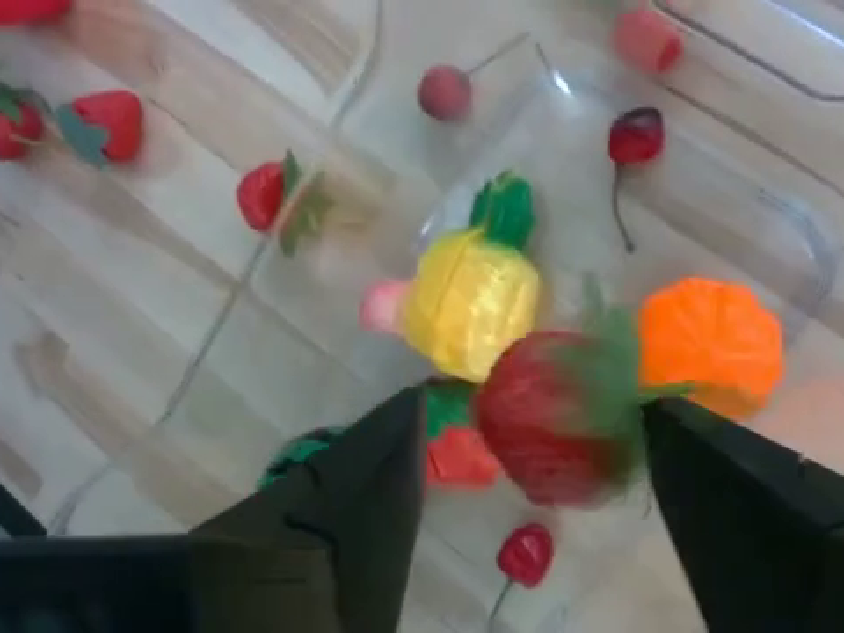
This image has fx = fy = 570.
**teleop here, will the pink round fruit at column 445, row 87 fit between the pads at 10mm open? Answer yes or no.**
no

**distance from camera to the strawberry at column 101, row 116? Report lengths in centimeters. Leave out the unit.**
26.9

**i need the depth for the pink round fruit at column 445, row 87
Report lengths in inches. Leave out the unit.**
9.0

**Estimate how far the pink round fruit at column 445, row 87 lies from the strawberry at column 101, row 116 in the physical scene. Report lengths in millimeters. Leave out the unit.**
173

